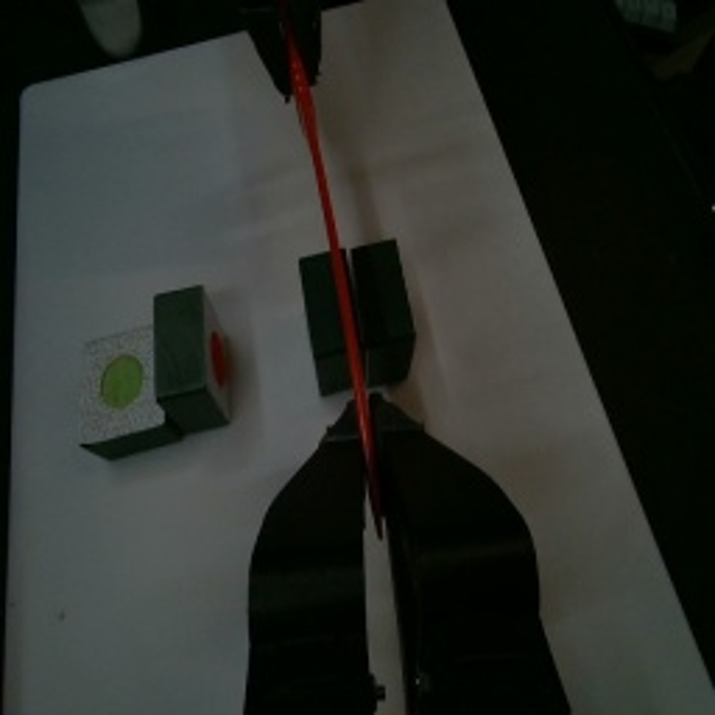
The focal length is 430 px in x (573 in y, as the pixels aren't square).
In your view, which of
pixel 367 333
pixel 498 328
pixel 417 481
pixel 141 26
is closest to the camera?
pixel 417 481

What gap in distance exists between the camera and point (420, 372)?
201mm

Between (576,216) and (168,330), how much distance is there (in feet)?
0.666

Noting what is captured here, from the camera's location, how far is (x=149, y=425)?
0.569 ft

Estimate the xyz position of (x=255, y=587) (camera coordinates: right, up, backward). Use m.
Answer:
(-0.017, -0.028, -0.072)

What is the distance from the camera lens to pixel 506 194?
0.746ft

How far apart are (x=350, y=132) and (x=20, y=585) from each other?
8.78 inches

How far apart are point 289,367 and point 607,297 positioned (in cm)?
15.8

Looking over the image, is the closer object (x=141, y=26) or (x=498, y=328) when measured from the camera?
(x=498, y=328)

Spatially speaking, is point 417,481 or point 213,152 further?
point 213,152

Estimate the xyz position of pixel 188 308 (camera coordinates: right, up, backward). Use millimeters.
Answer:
(-68, 17, -173)

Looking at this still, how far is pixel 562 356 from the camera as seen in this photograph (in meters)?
0.203

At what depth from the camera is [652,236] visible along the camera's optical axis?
0.219 meters

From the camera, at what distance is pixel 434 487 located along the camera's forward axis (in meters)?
0.088

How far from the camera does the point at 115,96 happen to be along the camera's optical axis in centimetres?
24.6

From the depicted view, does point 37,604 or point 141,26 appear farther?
point 141,26

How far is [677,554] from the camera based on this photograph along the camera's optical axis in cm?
17.8

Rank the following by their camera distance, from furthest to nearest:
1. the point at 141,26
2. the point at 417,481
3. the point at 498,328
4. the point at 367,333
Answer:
the point at 141,26 > the point at 498,328 > the point at 367,333 > the point at 417,481

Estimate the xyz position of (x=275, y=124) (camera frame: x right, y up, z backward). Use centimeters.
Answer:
(-4.7, 10.1, -24.1)

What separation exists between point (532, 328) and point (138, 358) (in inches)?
7.04

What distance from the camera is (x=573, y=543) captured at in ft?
0.589

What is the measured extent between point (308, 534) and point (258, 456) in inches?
4.67

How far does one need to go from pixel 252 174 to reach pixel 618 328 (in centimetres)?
19.5
